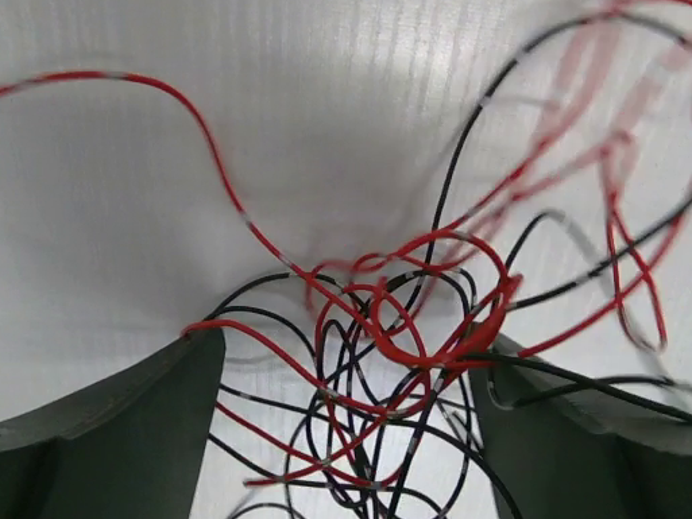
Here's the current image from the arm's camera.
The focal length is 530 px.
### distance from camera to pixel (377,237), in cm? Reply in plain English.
From where the picture was taken, pixel (377,237) is about 14.3 centimeters away.

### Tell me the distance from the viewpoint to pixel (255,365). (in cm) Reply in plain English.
Pixel (255,365) is at a depth of 15.6 centimeters.

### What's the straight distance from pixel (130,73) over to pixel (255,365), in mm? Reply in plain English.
Measured point to point, pixel (130,73) and pixel (255,365) are 86 millimeters apart.

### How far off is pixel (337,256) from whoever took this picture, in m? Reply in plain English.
Pixel (337,256) lies at roughly 0.144 meters from the camera.

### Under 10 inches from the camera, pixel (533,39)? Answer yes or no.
Yes

